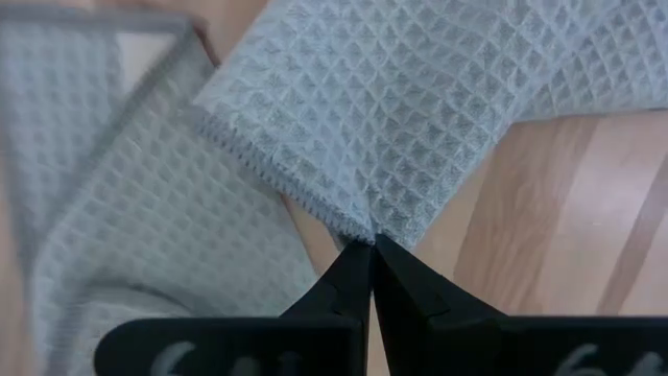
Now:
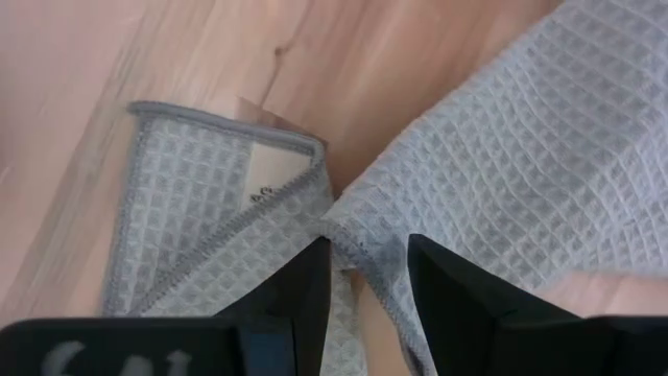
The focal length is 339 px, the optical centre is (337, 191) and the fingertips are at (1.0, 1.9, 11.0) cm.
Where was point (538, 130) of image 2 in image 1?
out of view
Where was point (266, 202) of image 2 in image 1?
[138, 93]
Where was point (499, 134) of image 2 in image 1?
out of view
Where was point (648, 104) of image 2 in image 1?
out of view
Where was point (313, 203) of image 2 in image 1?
[192, 84]
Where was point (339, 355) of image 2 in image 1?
[273, 250]
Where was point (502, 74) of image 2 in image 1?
out of view
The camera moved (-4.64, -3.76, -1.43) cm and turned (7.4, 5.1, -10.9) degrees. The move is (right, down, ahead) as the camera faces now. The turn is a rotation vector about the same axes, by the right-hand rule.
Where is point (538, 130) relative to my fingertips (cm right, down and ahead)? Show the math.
Same point in image 1: out of view, so can't triangulate
Depth by eye ≈ 14.5 cm
Right of the camera = (x − centre x) × depth / focal length = (538 − 337) × 14.5 / 339 = 8.6 cm
Down from the camera = (y − centre y) × depth / focal length = (130 − 191) × 14.5 / 339 = -2.6 cm
Offset = (right, down, depth) − fingertips = (8.6, -2.6, 14.5) − (1.0, 1.9, 11.0) = (7.6, -4.5, 3.5) cm
If I closed now, would that point be between the fingertips? no
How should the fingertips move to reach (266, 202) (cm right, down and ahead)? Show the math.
Same point in image 1: (138, 93)
Lens distortion: small
Without the rotation = (138, 93) rotated by (-7.4, -5.1, 10.9) degrees = (123, 96)
Shift in x = 123 − 266 = -143 px
Pixels from centre = 123 − 337 = -214 px
Depth = (focal length × move right − pixels from centre × move ahead) / shift = (339 × (-4.64) − (-214) × (-1.43)) / (-143) = (-1572.96 − 306.02) / (-143) = -1878.98 / (-143) = 13.1 cm
Right of the camera = (x − centre x) × depth / focal length = (266 − 337) × 13.1 / 339 = -2.7 cm
Down from the camera = (y − centre y) × depth / focal length = (202 − 191) × 13.1 / 339 = 0.4 cm
Offset = (right, down, depth) − fingertips = (-2.7, 0.4, 13.1) − (1.0, 1.9, 11.0) = (-3.7, -1.5, 2.1) cm
If I closed now, would that point be between the fingertips? no
